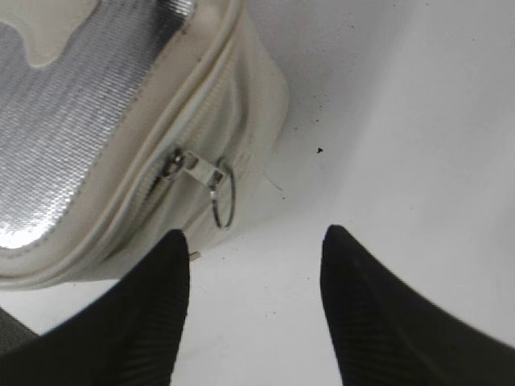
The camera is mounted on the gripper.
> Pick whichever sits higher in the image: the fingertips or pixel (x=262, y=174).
Pixel (x=262, y=174)
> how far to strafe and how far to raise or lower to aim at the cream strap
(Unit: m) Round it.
0.07 meters left, then 0.06 meters up
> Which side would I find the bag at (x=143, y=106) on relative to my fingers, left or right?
Left
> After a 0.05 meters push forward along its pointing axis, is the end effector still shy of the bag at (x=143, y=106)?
No
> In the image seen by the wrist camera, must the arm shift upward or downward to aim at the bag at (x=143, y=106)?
Up
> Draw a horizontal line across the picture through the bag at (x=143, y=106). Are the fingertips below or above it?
Below
